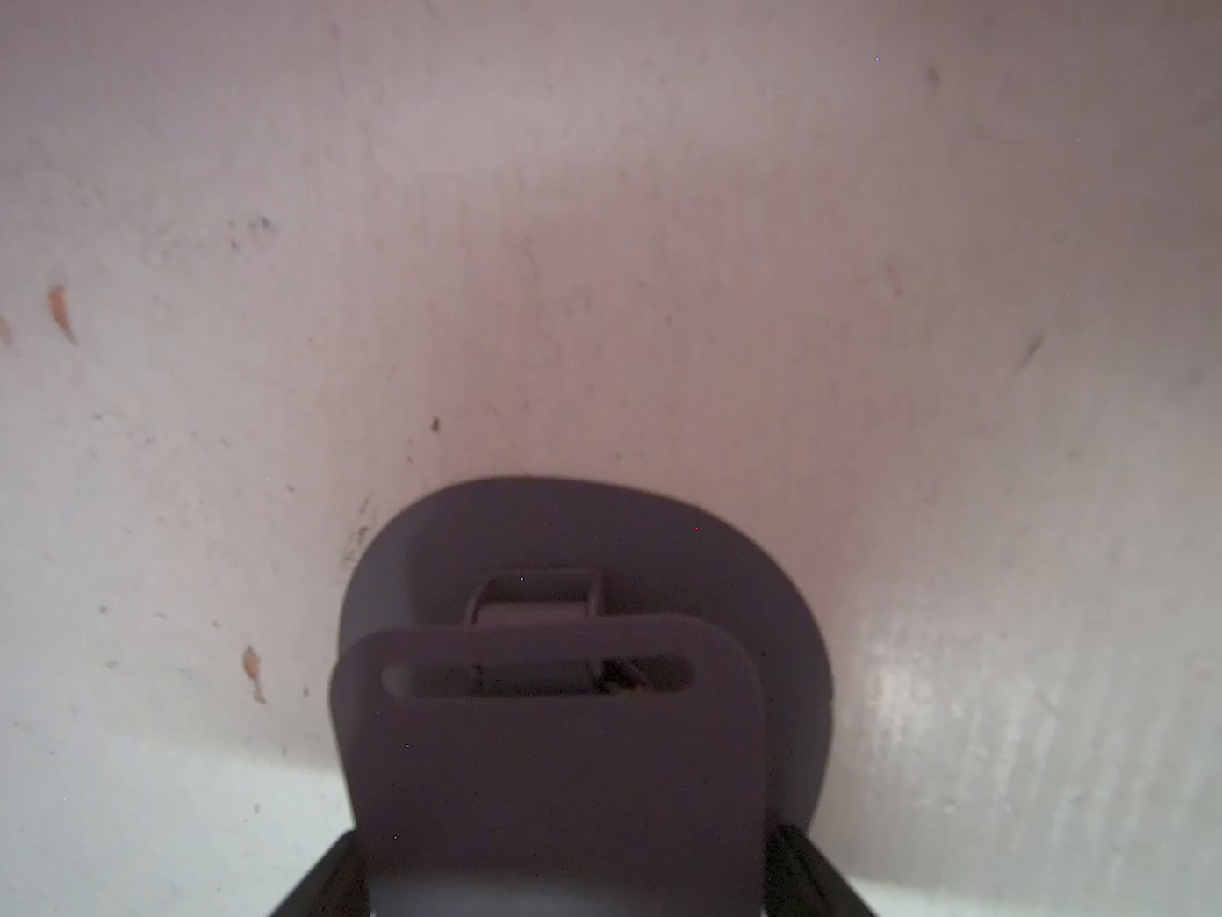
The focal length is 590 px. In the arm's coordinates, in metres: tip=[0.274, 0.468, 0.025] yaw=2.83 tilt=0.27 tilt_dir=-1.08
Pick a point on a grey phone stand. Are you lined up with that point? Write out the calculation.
Grey phone stand: pixel (554, 775)
Where the gripper would land: (579, 862)
Offset right in the picture ≈ -0.002 m
Offset up in the picture ≈ 0.022 m
Picture right, in the arm's axes = (cos(yaw), sin(yaw)) = (cos(2.83), sin(2.83)) = (-0.952, 0.307)
Picture up, in the arm's axes = (-sin(yaw), cos(yaw)) = (-0.307, -0.952)
Move = offset right × picture right + offset up × picture up = -0.002 × (-0.952, 0.307) + 0.022 × (-0.307, -0.952) = (-0.005, -0.022) m
New position = tip + move = (0.274, 0.468) + (-0.005, -0.022) = (0.269, 0.446) m
Distance to move = √((-0.005)² + (-0.022)²) = 0.023 m
Lined up (within 0.02 m)? 0.023 ≥ 0.02, so no
